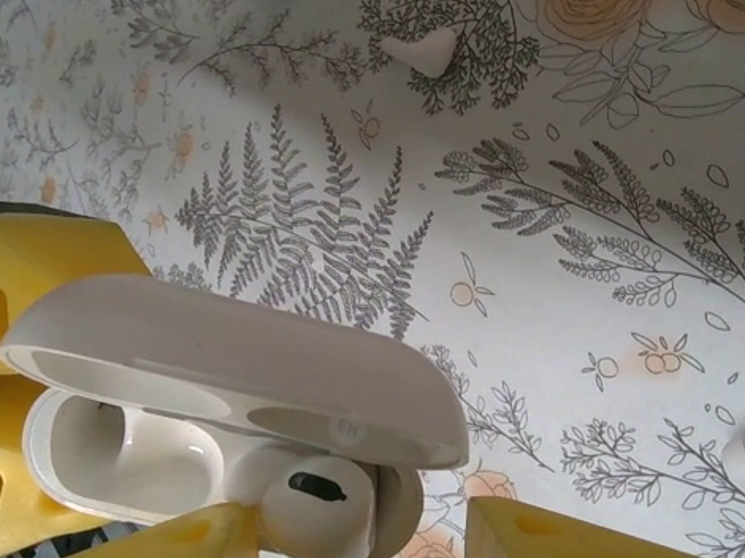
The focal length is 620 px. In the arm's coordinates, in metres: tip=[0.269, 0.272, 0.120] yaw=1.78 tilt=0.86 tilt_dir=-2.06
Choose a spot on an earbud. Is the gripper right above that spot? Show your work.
Earbud: at (322, 514)
Going straight down, the gripper lands at: (361, 527)
Error right in the picture ≈ 0.003 m
Error up in the picture ≈ 0.005 m
Picture right, in the arm's axes = (cos(yaw), sin(yaw)) = (cos(1.78), sin(1.78)) = (-0.208, 0.978)
Picture up, in the arm's axes = (-sin(yaw), cos(yaw)) = (-0.978, -0.208)
Move = error right × picture right + error up × picture up = 0.003 × (-0.208, 0.978) + 0.005 × (-0.978, -0.208) = (-0.006, 0.002) m
New position = tip + move = (0.269, 0.272) + (-0.006, 0.002) = (0.263, 0.274) m
Distance to move = √((-0.006)² + 0.002²) = 0.006 m
Lined up (within 0.02 m)? 0.006 < 0.02, so yes
